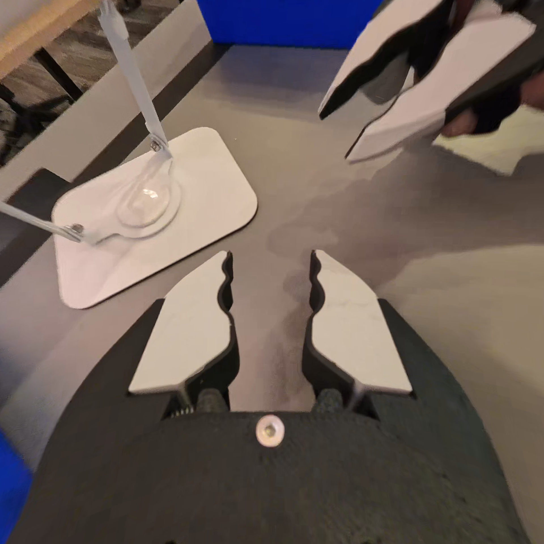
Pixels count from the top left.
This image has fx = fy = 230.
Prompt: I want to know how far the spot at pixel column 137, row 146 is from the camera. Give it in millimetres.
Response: 308

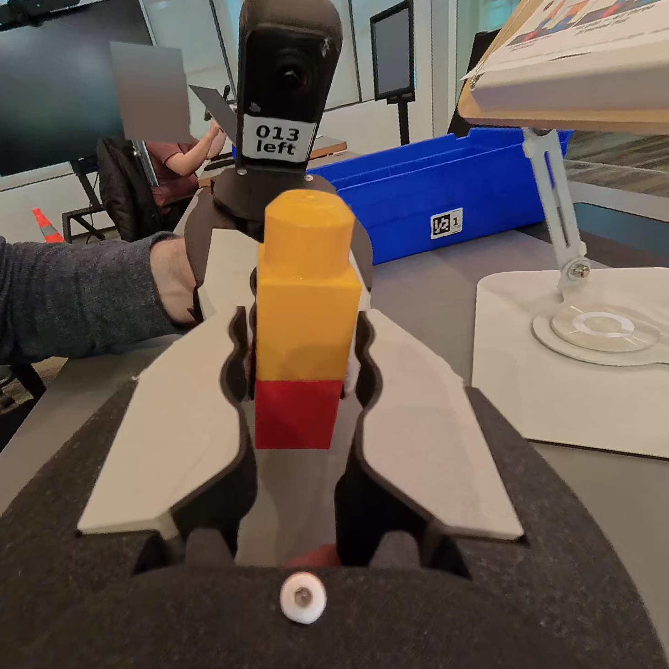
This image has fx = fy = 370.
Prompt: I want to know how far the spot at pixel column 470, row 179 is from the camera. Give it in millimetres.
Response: 449

